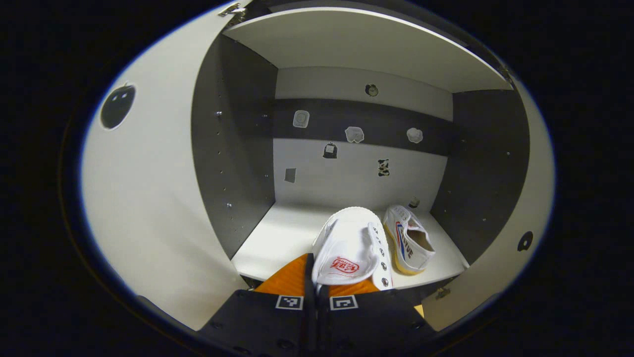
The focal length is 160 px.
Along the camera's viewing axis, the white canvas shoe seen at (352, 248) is 13 cm out.
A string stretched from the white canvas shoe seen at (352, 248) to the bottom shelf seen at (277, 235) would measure 24 cm.
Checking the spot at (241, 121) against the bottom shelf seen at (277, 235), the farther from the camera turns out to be the bottom shelf seen at (277, 235).
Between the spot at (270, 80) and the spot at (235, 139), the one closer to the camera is the spot at (235, 139).
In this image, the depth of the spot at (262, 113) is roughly 30 cm.
